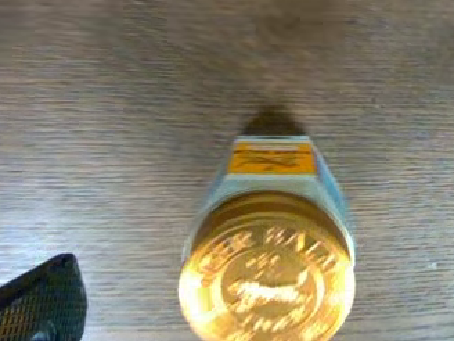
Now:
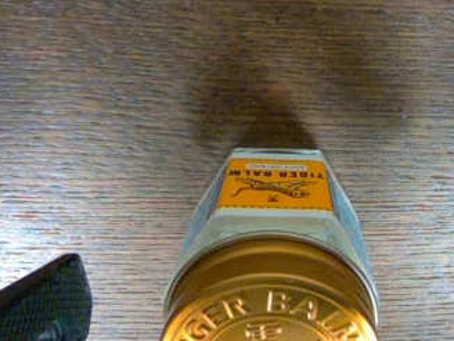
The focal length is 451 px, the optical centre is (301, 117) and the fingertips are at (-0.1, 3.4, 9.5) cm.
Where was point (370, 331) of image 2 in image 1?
[345, 261]
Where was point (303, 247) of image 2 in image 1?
[293, 198]
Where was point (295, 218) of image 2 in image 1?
[287, 180]
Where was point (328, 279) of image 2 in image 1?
[312, 217]
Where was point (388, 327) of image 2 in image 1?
[374, 295]
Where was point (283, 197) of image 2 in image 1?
[277, 167]
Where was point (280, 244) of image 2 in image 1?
[274, 195]
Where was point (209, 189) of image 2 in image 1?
[218, 170]
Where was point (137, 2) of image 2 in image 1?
[159, 18]
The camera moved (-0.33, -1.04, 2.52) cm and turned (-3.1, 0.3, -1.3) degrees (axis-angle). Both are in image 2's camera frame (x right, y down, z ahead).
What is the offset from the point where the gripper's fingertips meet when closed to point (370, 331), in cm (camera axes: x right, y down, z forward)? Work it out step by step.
Match in image 1: (345, 261)
Lens distortion: small
Without the rotation = (345, 261) rotated by (3.1, -0.3, 1.3) degrees = (339, 235)
Parallax in y = 235 - 331 = -96 px
Pixels from centre = 235 - 117 = 118 px
Depth = (focal length * move down - pixels from centre * move ahead) / parallax = (451 * (-1.04) - 118 * 2.52) / (-96) = (-469.04 - 297.36) / (-96) = -766.4 / (-96) = 8.0 cm
Right of the camera = (x - centre x) * depth / focal length = (370 - 301) * 8.0 / 451 = 1.2 cm
Down from the camera = (y - centre y) * depth / focal length = (331 - 117) * 8.0 / 451 = 3.8 cm
From the fingertips = (right, down, depth) - fingertips = (1.2, 3.8, 8.0) - (-0.1, 3.4, 9.5) = (1.3, 0.4, -1.5) cm
If I closed now, would that point be between the fingertips? yes
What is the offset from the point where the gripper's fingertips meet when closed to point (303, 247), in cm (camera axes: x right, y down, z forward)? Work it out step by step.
Match in image 1: (293, 198)
Lens distortion: small
Without the rotation = (293, 198) rotated by (3.1, -0.3, 1.3) degrees = (289, 173)
Parallax in y = 173 - 247 = -74 px
Pixels from centre = 173 - 117 = 56 px
Depth = (focal length * move down - pixels from centre * move ahead) / parallax = (451 * (-1.04) - 56 * 2.52) / (-74) = (-469.04 - 141.12) / (-74) = -610.16 / (-74) = 8.2 cm
Right of the camera = (x - centre x) * depth / focal length = (303 - 301) * 8.2 / 451 = 0.0 cm
Down from the camera = (y - centre y) * depth / focal length = (247 - 117) * 8.2 / 451 = 2.4 cm
From the fingertips = (right, down, depth) - fingertips = (0.0, 2.4, 8.2) - (-0.1, 3.4, 9.5) = (0.1, -1.0, -1.3) cm
If I closed now, would that point be between the fingertips? maybe
